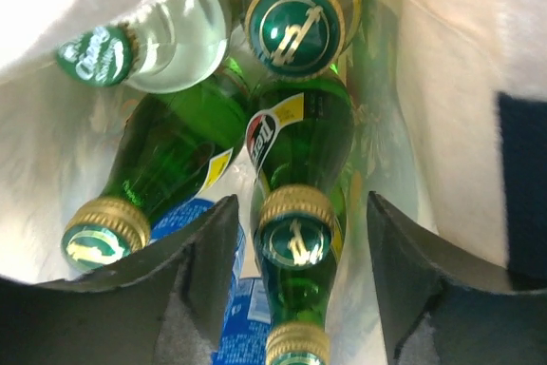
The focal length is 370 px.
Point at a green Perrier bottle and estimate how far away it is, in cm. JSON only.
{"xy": [182, 137], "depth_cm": 18.5}
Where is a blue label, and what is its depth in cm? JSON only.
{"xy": [237, 362], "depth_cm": 20.3}
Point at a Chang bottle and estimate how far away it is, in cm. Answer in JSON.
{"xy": [170, 46], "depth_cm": 14.5}
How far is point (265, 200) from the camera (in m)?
0.141
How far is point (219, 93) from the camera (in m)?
0.216
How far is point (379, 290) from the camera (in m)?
0.123
